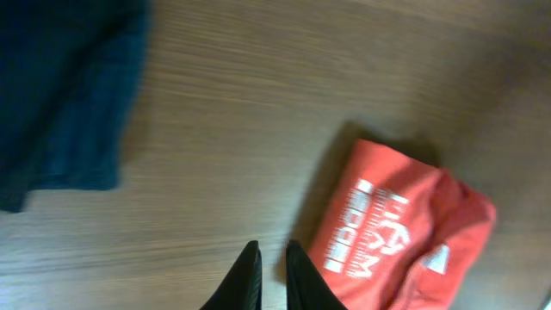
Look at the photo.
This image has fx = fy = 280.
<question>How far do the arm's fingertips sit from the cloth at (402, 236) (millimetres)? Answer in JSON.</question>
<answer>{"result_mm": 280}</answer>
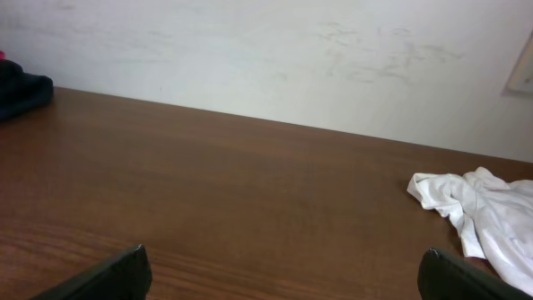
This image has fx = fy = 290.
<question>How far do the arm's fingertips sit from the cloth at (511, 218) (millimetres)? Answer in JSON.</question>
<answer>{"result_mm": 433}</answer>
